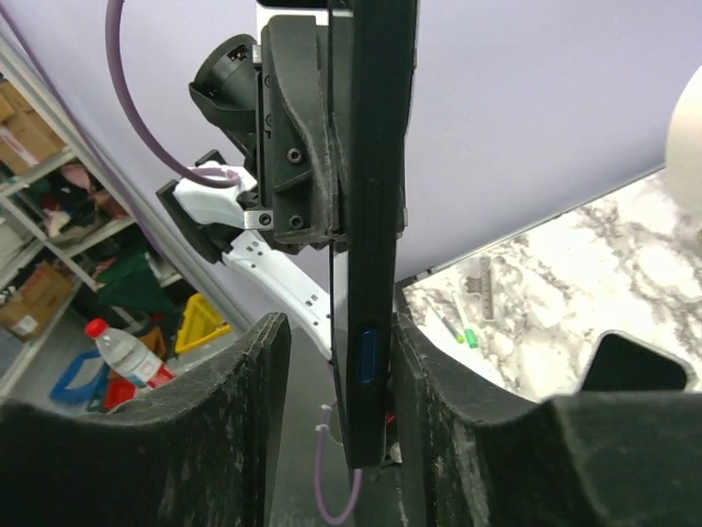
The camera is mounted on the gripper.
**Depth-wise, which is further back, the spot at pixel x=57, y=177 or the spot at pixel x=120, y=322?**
The farther one is the spot at pixel x=120, y=322.

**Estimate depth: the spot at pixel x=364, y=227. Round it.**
10 centimetres, roughly.

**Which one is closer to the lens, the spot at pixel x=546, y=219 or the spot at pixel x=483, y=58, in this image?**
I'd say the spot at pixel x=483, y=58.

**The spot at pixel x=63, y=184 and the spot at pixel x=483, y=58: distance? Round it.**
207 centimetres or so.

